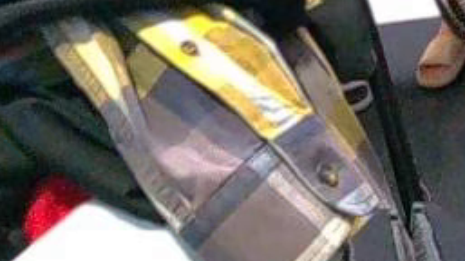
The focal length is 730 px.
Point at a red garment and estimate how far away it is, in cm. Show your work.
Position in the image: (58, 196)
Edges: (24, 223), (72, 185)
Apparent span = √((72 − 24)² + (223 − 185)²) = 61 px
Physical span ≈ 2.6 cm
Depth = focal length × physical span ÷ apparent span = 730 × 2.6 ÷ 61 = 31.1 cm
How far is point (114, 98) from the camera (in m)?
0.32
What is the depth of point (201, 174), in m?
0.30
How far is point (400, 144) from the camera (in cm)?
65.5
